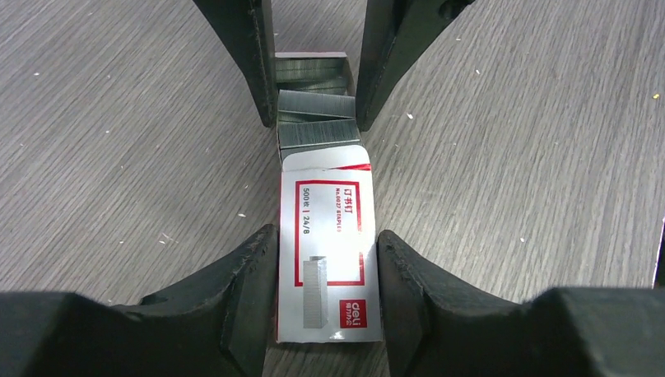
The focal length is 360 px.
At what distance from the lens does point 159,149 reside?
16.5cm

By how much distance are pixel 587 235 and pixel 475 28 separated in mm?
127

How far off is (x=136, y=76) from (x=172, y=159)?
53 mm

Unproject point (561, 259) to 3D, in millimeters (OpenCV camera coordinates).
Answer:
(101, 31, 155)

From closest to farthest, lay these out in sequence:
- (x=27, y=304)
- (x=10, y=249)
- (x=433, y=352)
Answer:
(x=27, y=304) < (x=433, y=352) < (x=10, y=249)

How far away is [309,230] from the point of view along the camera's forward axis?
139 mm

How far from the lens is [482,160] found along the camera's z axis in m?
0.172

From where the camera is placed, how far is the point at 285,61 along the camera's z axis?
7.00 inches

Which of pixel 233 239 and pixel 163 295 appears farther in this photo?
pixel 233 239

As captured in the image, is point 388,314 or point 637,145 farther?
point 637,145

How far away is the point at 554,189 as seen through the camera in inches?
6.62

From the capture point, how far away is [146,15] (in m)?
0.196

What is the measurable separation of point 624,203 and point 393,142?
113mm

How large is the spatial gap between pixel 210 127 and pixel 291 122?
0.133 ft

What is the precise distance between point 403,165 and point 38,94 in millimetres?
182

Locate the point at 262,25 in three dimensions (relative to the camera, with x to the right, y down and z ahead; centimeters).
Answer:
(-2.1, -4.9, 10.8)

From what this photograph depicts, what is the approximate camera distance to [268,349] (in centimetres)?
13.5

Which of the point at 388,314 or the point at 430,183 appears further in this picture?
the point at 430,183

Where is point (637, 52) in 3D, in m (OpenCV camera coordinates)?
(0.177, -0.079, 0.206)

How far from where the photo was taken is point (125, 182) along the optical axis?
0.158 metres

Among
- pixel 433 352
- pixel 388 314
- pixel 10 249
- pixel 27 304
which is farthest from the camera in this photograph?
pixel 10 249

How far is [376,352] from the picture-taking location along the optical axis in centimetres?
13.6

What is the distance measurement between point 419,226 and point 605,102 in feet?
0.428
